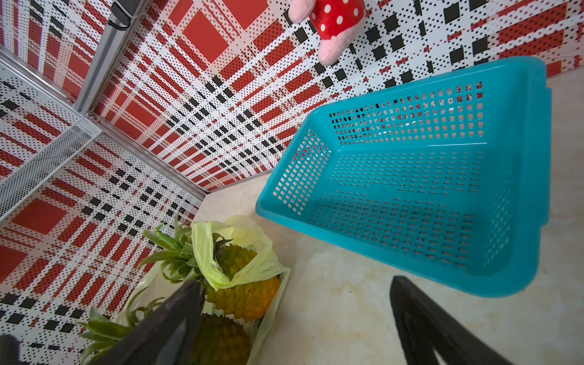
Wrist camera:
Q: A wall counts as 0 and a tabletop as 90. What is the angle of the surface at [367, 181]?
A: ~89°.
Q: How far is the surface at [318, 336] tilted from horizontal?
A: ~0°.
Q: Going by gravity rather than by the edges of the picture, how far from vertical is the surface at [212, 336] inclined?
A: ~8°.
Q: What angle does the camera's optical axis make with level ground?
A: ~35°.
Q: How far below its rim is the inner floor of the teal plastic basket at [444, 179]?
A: ~103 mm.
